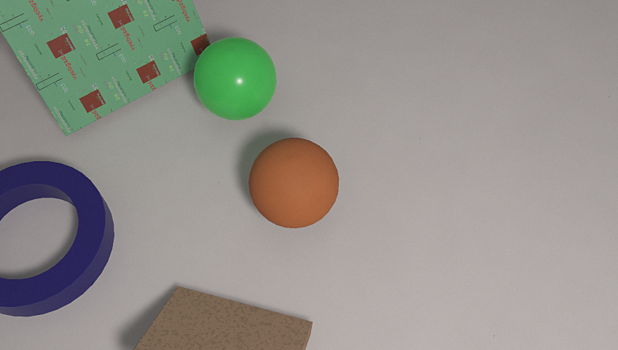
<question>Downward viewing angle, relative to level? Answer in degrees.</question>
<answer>62</answer>
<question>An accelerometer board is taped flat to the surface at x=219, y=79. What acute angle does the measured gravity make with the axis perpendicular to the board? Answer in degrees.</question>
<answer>37</answer>
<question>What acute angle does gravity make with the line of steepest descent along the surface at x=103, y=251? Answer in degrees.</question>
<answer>0</answer>
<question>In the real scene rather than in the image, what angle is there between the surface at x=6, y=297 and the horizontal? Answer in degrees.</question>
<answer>0</answer>
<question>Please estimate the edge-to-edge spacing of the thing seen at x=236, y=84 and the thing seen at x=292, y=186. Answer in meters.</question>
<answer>0.04</answer>
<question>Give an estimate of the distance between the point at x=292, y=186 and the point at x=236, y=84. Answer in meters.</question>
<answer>0.10</answer>
